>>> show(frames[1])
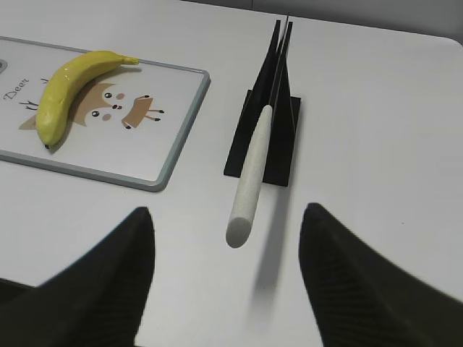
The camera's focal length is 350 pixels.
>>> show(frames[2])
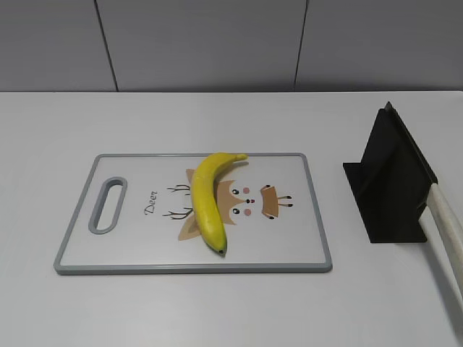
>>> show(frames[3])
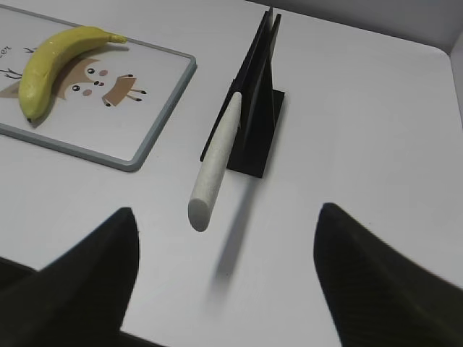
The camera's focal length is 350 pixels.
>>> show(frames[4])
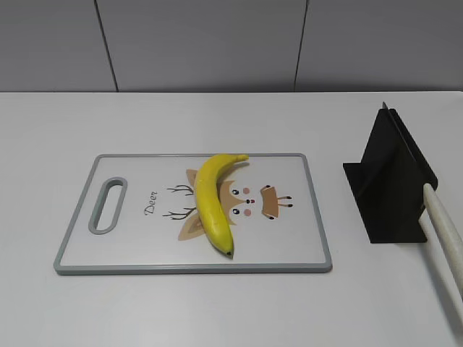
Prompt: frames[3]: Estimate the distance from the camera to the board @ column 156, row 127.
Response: 434 millimeters

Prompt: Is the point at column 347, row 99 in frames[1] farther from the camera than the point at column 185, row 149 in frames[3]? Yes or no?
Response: yes

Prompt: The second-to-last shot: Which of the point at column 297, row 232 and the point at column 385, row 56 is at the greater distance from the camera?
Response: the point at column 385, row 56

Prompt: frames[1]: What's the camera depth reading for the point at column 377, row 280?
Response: 76 millimeters

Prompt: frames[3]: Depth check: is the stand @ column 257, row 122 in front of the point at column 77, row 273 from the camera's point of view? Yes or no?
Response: no

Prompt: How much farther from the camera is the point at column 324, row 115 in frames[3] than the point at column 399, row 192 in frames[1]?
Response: 79 millimeters

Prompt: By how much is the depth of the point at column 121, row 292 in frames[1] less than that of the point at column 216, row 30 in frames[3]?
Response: 490 millimeters

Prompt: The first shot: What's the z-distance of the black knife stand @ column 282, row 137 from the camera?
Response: 447 millimeters

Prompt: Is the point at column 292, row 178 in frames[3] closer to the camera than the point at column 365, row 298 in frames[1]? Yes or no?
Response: no

